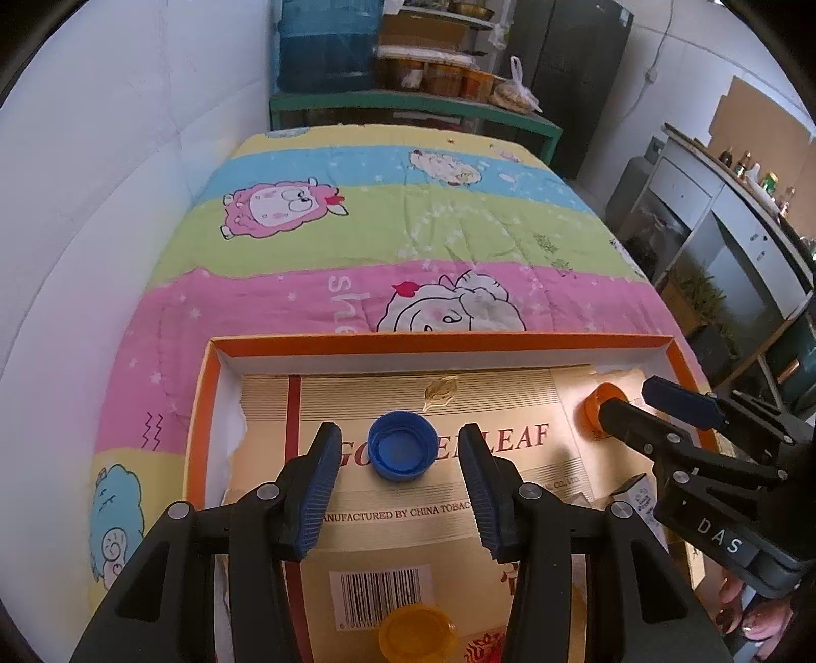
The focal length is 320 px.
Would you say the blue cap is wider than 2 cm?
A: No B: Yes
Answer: B
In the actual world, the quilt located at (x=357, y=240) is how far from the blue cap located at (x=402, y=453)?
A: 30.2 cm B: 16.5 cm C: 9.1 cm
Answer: B
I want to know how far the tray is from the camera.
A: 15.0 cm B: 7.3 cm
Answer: A
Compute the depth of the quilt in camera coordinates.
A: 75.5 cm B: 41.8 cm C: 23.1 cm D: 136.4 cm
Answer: C
